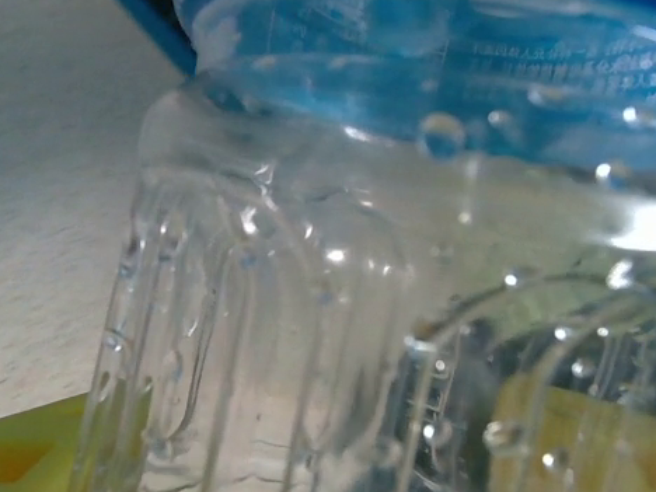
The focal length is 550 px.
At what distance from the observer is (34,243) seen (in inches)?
14.56

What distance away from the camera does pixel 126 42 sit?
0.57 m

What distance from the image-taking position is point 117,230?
427 mm

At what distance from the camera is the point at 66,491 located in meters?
0.06

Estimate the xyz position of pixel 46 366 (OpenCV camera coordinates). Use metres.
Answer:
(-0.172, 0.073, 0.333)

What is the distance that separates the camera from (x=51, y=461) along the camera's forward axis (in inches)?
2.57

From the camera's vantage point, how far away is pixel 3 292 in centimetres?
33.8

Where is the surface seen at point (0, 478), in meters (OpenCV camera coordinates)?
(-0.044, 0.031, 0.074)

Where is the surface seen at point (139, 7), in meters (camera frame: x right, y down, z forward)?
(-0.230, -0.291, 0.642)

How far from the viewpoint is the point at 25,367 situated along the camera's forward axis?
0.32 meters

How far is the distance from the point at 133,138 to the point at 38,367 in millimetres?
244

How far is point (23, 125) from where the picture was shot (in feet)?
1.37

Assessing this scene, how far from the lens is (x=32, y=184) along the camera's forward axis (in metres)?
0.39
